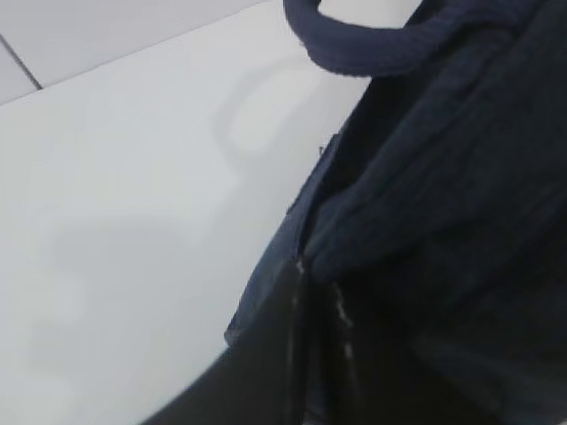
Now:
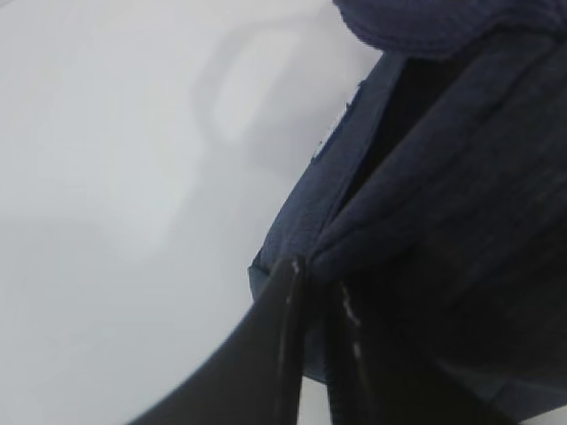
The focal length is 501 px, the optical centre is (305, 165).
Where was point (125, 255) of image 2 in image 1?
[223, 283]
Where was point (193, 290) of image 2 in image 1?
hidden
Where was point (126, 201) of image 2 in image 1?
[233, 234]
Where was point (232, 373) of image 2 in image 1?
on the gripper
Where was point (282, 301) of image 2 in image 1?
on the gripper
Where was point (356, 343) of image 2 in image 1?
on the gripper
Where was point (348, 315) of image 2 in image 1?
on the gripper
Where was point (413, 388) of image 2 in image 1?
on the gripper
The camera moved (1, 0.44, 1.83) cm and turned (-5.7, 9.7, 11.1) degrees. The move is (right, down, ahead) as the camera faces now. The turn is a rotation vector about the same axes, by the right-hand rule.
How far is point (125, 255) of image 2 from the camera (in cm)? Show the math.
In image 1: (223, 283)
Lens distortion: small
With the camera's turn undone = (223, 283) rotated by (5.7, -9.7, -11.1) degrees = (156, 257)
Disparity in x = 156 - 125 = 31 px
Pixels from centre = 156 - 305 = -149 px
Depth = (focal length * move right - pixels from centre * move ahead) / disparity = (501 * 1 - (-149) * 1.83) / 31 = (501 - (-272.67)) / 31 = 773.67 / 31 = 25.0 cm
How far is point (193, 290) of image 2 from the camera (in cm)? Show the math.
In image 1: hidden, so can't triangulate
Depth by eye ≈ 23.8 cm
